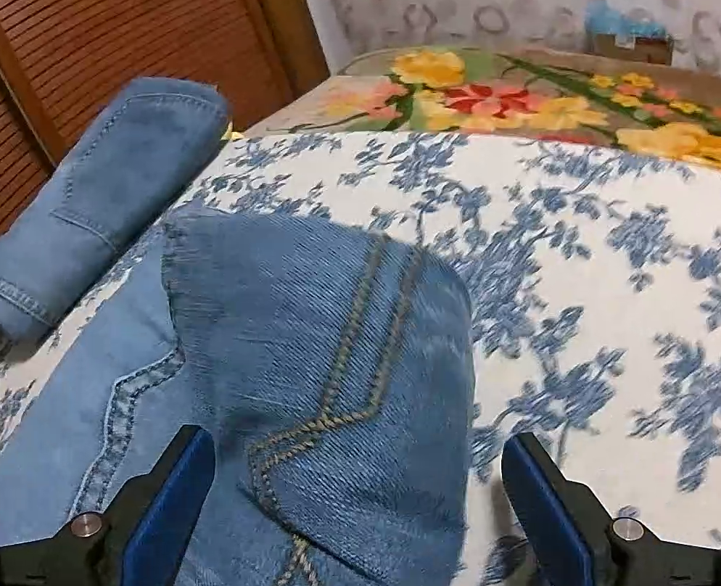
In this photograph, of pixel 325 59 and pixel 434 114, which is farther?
pixel 325 59

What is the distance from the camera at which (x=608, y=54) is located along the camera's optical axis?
3.927ft

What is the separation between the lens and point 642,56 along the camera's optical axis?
3.769 ft

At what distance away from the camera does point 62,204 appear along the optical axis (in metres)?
0.293

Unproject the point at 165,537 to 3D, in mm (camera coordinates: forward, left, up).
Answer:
(76, 40, -49)

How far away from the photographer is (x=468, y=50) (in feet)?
3.638

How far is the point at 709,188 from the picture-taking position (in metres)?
0.193

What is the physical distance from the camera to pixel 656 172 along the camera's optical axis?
0.693 ft

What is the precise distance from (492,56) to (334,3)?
1.092 metres

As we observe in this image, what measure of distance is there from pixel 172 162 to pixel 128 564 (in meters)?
0.293

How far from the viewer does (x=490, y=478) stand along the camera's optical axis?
12.6cm

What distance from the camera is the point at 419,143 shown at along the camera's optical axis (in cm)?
28.0

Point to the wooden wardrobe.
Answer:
(0, 42)

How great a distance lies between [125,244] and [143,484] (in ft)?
0.754

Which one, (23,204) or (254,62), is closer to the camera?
(23,204)

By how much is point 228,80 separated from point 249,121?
0.126 meters

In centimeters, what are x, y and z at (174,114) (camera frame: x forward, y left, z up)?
(31.6, 14.5, 14.2)
